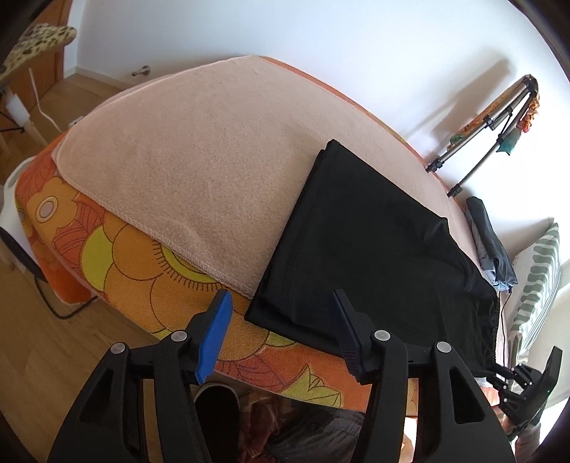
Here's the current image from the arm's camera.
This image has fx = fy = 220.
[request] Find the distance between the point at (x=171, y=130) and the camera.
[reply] Around 0.173 m.
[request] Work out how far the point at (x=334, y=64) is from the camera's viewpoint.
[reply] Around 0.448 m.
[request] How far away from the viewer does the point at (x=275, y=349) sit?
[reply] Around 0.122 m.
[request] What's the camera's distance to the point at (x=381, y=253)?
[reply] Around 0.199 m.
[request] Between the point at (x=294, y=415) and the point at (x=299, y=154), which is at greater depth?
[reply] The point at (x=294, y=415).
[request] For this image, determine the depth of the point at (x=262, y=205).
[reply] Around 0.171 m.
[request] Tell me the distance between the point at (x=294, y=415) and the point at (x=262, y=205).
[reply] Around 0.460 m.
